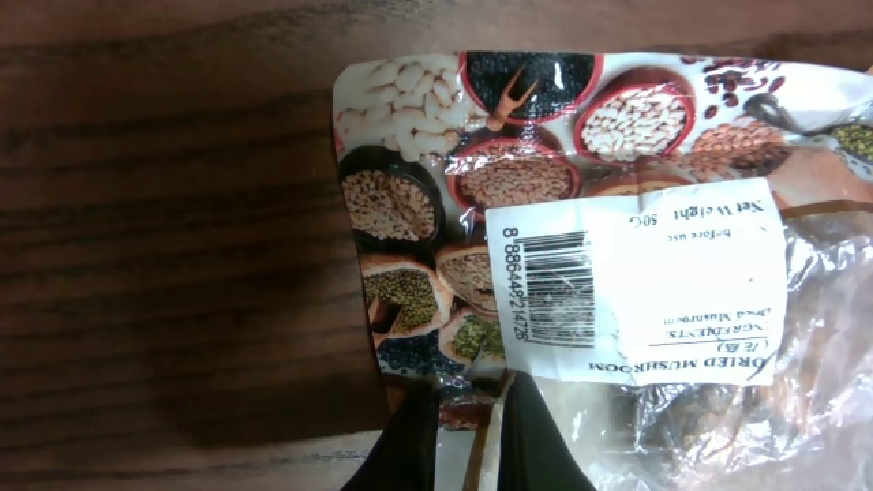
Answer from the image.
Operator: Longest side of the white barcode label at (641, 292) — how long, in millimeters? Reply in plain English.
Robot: The actual length of the white barcode label at (641, 292) is close to 60 mm.
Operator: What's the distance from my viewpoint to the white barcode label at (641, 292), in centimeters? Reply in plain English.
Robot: Relative to the camera, the white barcode label at (641, 292) sits at a depth of 8.9 cm.
